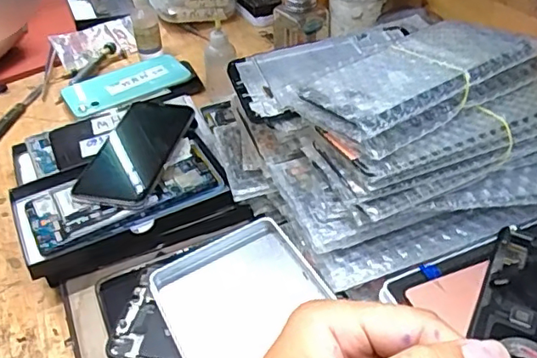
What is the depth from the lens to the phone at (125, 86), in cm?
69.0
